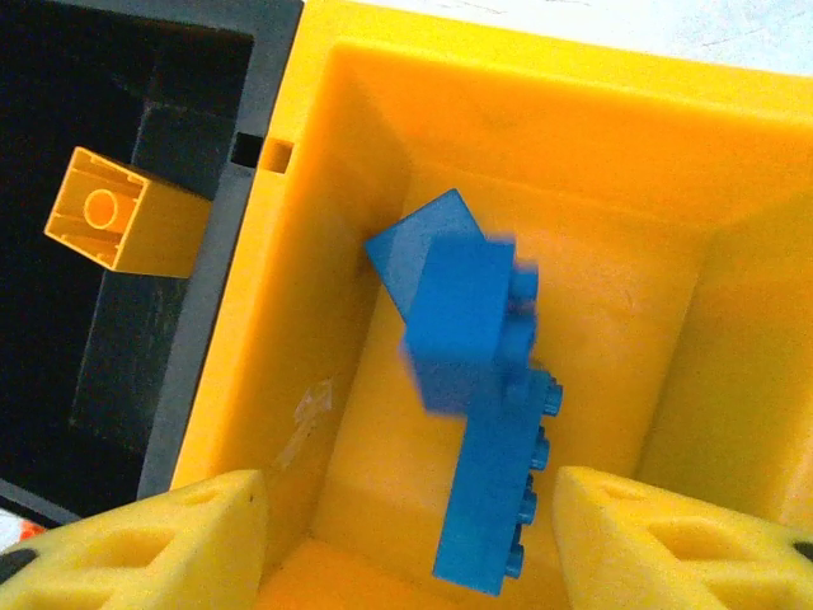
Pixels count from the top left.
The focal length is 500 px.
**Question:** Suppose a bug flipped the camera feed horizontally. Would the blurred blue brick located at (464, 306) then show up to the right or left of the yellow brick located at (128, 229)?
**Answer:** Left

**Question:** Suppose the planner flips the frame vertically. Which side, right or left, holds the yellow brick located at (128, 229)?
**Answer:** Left

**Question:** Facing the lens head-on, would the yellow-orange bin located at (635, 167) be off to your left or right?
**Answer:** Left

